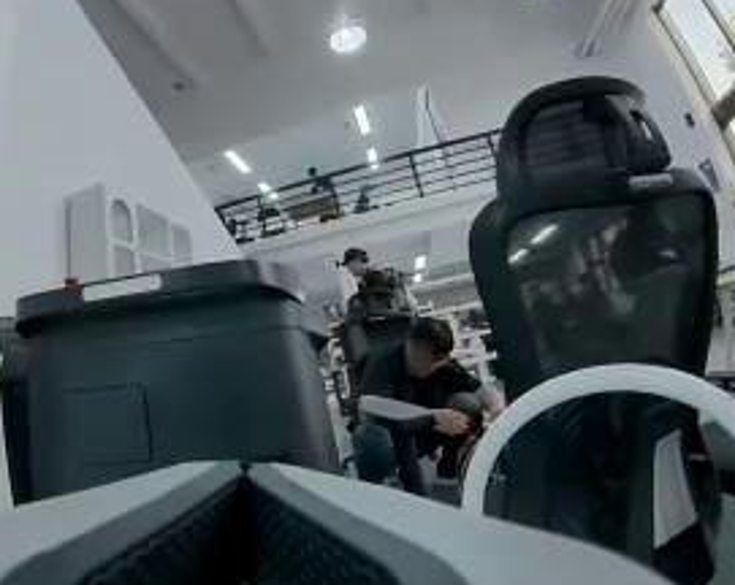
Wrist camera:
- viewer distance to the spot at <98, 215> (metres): 1.70
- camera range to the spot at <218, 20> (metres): 4.65
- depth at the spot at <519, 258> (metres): 0.52
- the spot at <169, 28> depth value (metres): 4.51
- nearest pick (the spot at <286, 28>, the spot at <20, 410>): spot at <20, 410>
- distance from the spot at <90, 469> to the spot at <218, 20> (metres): 5.98
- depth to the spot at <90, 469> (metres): 0.52
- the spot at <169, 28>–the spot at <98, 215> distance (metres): 4.52
